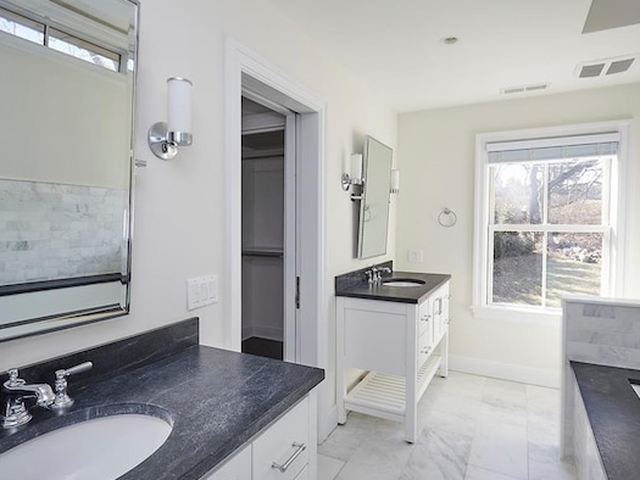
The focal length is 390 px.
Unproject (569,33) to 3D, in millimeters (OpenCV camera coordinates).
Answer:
(1402, -1160, 2203)

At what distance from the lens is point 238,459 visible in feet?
2.94

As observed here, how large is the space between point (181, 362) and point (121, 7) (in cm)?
112

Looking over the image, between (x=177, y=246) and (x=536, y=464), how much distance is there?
224 cm

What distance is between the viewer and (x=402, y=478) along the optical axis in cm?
209

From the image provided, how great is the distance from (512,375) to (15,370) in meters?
3.53

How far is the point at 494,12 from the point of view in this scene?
197 cm

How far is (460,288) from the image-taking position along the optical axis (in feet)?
11.9

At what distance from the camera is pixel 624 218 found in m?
3.02

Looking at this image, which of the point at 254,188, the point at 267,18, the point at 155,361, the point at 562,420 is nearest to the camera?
the point at 155,361

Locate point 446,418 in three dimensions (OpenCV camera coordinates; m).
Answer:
(0.87, 1.22, 2.72)

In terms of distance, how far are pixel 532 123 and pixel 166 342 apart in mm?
3313

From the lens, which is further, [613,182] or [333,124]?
[613,182]

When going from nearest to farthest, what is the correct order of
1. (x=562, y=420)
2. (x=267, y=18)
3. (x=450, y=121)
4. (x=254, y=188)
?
(x=267, y=18) → (x=562, y=420) → (x=450, y=121) → (x=254, y=188)

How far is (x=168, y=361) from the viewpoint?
51.4 inches

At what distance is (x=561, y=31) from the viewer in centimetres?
217

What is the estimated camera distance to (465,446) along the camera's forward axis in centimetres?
238

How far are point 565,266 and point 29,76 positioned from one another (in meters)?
3.68

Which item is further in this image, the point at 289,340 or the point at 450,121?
the point at 450,121

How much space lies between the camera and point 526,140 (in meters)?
3.30

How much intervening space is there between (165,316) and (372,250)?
1987mm

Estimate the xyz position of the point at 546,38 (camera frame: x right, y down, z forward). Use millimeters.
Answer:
(1301, -1159, 2253)

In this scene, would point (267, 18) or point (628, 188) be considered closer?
point (267, 18)
